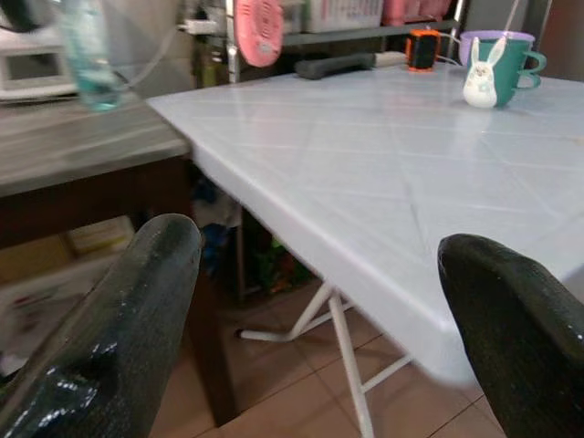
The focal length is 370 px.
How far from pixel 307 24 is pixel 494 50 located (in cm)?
49.7

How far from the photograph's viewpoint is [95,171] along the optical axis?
46.3 cm

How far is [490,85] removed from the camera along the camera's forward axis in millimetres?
539

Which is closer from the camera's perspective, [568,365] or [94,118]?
[568,365]

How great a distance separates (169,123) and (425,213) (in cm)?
45.8

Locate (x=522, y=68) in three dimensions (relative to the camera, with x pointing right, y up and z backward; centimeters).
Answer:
(32.5, 21.3, -52.2)

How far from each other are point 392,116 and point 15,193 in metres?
0.501

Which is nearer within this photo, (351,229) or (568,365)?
(568,365)

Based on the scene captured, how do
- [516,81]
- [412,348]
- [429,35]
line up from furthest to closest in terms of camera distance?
[429,35], [516,81], [412,348]

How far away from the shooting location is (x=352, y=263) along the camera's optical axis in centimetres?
25.9

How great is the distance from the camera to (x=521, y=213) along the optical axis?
29.6 cm

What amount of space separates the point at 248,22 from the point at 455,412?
989 millimetres

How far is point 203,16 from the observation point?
895 millimetres

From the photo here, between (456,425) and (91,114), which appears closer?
(91,114)

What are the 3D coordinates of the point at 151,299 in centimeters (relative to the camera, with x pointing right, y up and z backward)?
(-2.6, -1.5, -6.7)

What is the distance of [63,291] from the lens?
92.8 cm

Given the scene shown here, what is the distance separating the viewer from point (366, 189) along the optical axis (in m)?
0.345

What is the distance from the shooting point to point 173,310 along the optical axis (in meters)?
0.079

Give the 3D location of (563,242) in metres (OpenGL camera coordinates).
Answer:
(0.192, -0.017, -0.262)

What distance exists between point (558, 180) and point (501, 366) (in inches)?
13.83

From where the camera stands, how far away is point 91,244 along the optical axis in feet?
3.318

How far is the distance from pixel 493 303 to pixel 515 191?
304mm

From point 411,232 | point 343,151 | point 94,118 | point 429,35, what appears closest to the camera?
point 411,232
